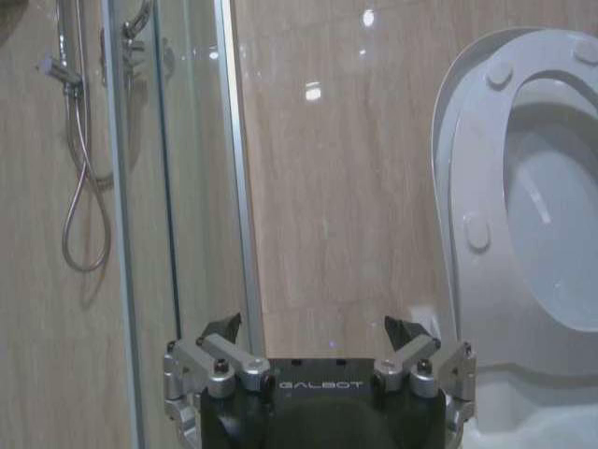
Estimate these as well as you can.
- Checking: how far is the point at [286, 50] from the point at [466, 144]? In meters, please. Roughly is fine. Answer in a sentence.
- As the crow flies, the point at [286, 50] to the point at [466, 144] is 0.53 meters.
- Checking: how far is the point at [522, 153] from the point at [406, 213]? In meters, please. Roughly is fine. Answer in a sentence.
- As the crow flies, the point at [522, 153] to the point at [406, 213] is 0.26 meters.
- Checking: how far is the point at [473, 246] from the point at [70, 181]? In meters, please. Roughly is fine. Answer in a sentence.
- As the crow flies, the point at [473, 246] to the point at [70, 181] is 1.12 meters.
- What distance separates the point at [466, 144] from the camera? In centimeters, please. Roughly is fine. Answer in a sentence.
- The depth of the point at [466, 144] is 44 centimeters.
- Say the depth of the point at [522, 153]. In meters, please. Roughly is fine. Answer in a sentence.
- The point at [522, 153] has a depth from the camera of 0.55 meters.
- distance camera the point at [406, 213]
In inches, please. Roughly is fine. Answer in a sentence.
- The distance between the lens and the point at [406, 213] is 29 inches.
